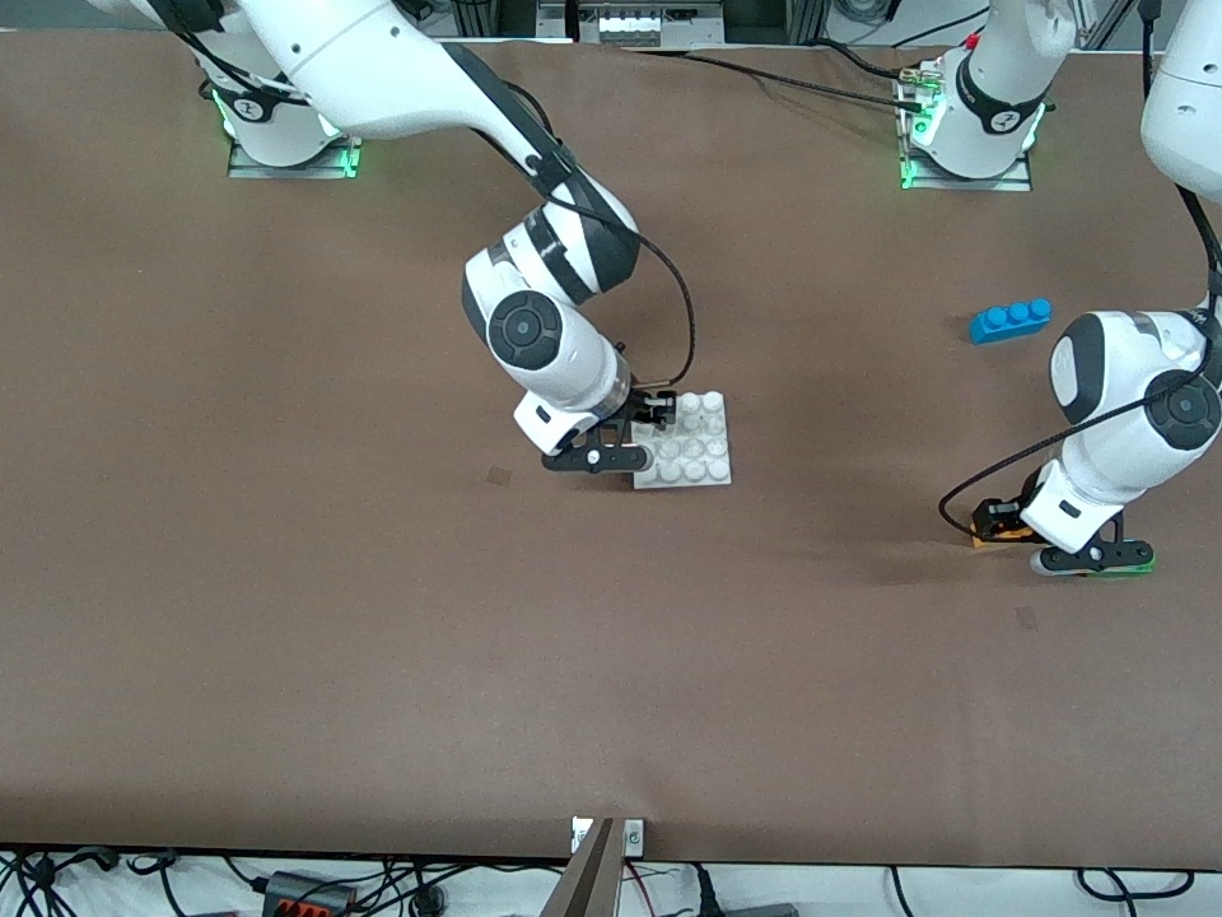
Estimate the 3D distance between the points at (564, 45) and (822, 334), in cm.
63.7
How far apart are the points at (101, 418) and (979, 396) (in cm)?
120.8
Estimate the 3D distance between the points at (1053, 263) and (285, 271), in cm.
111.8
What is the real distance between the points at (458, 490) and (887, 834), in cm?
67.3
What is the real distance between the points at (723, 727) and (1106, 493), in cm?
49.8
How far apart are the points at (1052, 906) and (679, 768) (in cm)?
44.8
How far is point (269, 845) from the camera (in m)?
0.96
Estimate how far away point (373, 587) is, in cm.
106.2
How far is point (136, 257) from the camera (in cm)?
122.3
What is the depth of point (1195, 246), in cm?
122.2
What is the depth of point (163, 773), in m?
0.99
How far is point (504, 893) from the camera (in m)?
0.95
